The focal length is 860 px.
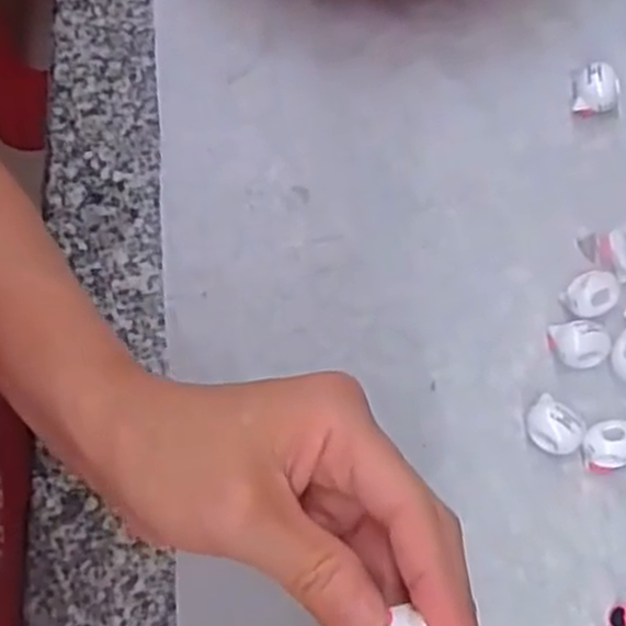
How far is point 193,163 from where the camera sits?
0.439 m

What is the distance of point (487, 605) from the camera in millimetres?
384

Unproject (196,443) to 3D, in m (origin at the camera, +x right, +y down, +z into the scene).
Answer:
(-0.034, 0.038, 0.249)

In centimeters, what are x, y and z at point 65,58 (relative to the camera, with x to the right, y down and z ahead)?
(-13.4, -13.7, 45.9)

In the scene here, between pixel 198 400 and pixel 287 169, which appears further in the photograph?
pixel 287 169

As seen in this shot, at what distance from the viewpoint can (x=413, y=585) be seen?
0.236m

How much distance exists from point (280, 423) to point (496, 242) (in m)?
0.220

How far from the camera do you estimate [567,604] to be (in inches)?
15.24

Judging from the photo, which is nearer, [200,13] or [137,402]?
[137,402]

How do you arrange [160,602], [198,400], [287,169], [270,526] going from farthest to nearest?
[287,169] > [160,602] > [198,400] > [270,526]

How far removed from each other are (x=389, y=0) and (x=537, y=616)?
0.315m

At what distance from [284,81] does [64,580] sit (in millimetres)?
268

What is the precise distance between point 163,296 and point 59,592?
14.4 centimetres

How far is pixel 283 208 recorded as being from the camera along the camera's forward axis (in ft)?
1.411

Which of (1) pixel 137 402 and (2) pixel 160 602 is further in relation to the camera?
(2) pixel 160 602

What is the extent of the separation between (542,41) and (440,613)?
333 millimetres

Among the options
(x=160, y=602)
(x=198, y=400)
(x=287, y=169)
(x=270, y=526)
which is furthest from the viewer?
(x=287, y=169)

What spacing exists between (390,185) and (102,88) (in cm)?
16.2

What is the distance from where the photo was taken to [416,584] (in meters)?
0.235

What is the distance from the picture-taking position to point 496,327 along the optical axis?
420mm

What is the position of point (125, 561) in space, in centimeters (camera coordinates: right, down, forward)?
(-8.5, 11.3, 39.2)

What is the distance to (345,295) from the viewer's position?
1.380ft

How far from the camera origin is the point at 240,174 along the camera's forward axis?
0.436 m
